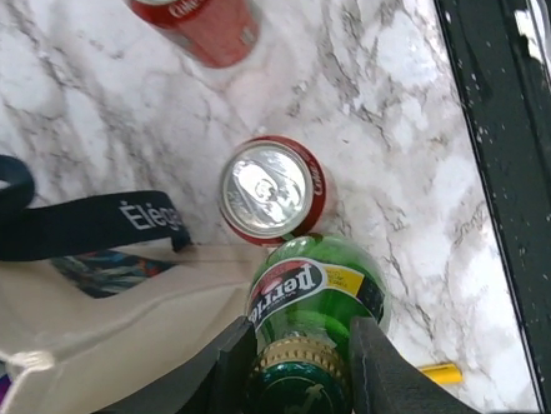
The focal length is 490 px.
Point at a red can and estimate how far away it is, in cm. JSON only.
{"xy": [274, 189], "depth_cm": 27.4}
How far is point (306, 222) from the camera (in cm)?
28.0
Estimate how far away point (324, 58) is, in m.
0.375
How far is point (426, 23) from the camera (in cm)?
36.5
